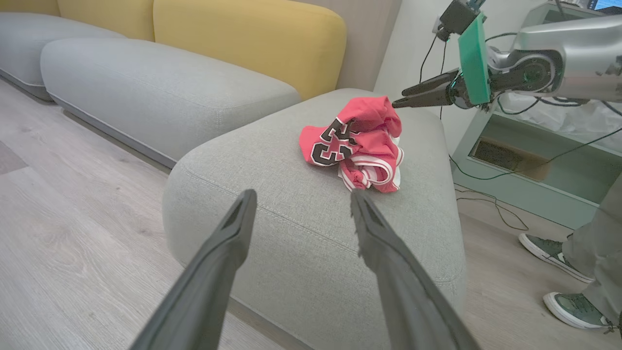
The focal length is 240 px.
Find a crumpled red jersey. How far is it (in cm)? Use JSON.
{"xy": [354, 143], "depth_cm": 39.9}
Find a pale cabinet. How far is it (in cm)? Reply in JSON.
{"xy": [518, 192], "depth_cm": 121.3}
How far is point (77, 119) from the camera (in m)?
1.137
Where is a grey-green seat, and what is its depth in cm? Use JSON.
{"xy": [292, 228], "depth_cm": 36.1}
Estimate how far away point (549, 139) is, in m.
1.126
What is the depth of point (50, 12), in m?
1.712
